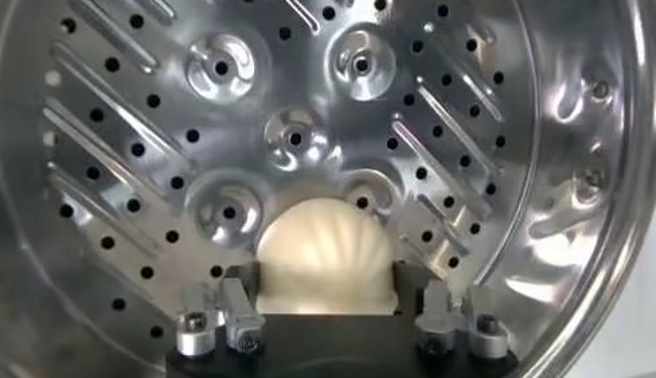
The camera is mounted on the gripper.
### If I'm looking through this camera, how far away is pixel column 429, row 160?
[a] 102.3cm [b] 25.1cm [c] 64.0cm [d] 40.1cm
b

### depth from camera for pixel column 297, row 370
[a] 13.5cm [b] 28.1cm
a

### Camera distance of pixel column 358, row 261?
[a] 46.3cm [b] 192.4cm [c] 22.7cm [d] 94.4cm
c

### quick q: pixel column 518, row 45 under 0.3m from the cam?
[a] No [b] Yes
b

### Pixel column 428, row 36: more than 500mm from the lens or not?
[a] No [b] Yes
a

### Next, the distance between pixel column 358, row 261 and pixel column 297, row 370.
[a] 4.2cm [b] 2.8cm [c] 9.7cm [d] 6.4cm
c

